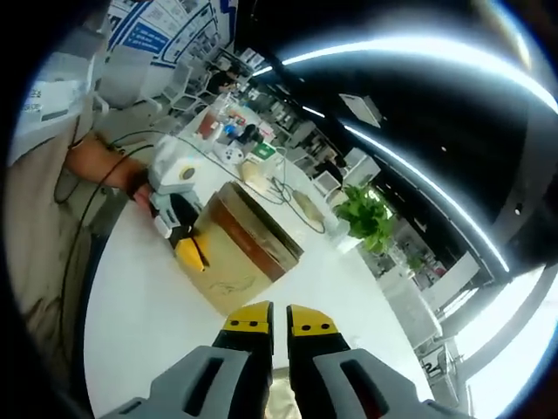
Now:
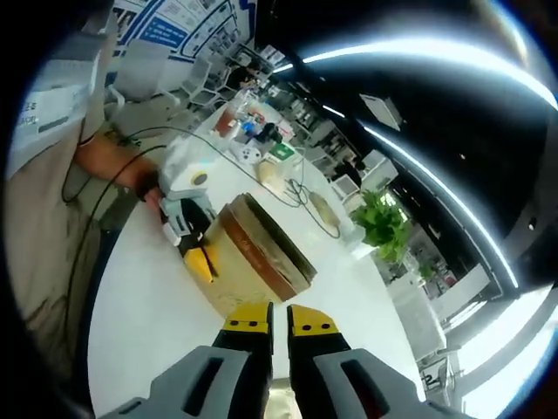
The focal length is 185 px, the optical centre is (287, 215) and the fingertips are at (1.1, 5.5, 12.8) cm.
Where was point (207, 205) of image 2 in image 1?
[194, 200]
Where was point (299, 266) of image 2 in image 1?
[287, 245]
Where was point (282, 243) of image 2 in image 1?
[269, 226]
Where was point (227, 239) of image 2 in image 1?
[217, 227]
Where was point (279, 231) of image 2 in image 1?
[266, 216]
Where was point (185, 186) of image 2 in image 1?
[174, 180]
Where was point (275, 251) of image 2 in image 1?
[263, 233]
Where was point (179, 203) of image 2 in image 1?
[168, 198]
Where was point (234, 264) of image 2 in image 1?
[224, 252]
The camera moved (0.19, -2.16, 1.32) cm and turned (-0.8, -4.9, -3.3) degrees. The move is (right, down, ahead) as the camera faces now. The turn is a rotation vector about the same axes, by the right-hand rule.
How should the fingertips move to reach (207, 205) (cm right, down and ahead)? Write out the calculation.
Match in image 1: (194, 200)
Lens distortion: too large to triangulate
Depth by eye ≈ 28.4 cm
Right of the camera ≈ -13.3 cm
Down from the camera ≈ -1.6 cm
Offset = (right, down, depth) - fingertips = (-13.3, -1.6, 28.4) - (1.1, 5.5, 12.8) = (-14.4, -7.1, 15.6) cm
Between the fingers? no
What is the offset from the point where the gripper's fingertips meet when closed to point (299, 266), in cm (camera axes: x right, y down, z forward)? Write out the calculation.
Match in image 1: (287, 245)
Lens distortion: small
Without the rotation = (287, 245) rotated by (0.8, 4.9, 3.3) degrees = (301, 243)
Disparity in y = 243 - 266 = -23 px
Pixels from centre = 243 - 215 = 28 px
Depth = (focal length · move down - pixels from centre · move ahead) / disparity = (185 · (-2.16) - 28 · 1.32) / (-23) = (-399.6 - 36.96) / (-23) = -436.56 / (-23) = 19.0 cm
Right of the camera ≈ 1.2 cm
Down from the camera ≈ 5.4 cm
Offset = (right, down, depth) - fingertips = (1.2, 5.4, 19.0) - (1.1, 5.5, 12.8) = (0.1, -0.1, 6.2) cm
Between the fingers? no
